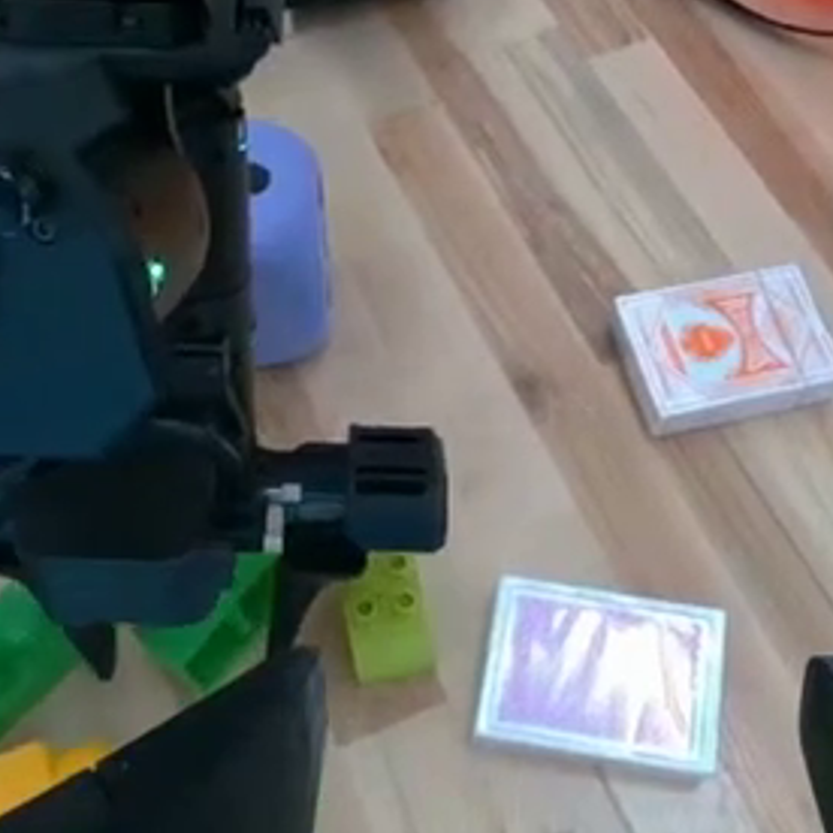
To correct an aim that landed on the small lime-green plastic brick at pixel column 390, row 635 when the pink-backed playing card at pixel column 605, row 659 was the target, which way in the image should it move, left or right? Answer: Right.
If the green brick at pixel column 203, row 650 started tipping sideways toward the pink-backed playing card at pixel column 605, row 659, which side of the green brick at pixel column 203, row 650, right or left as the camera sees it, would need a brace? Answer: Right.
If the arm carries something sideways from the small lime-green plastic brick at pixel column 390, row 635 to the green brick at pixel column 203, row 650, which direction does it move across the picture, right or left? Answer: Left.
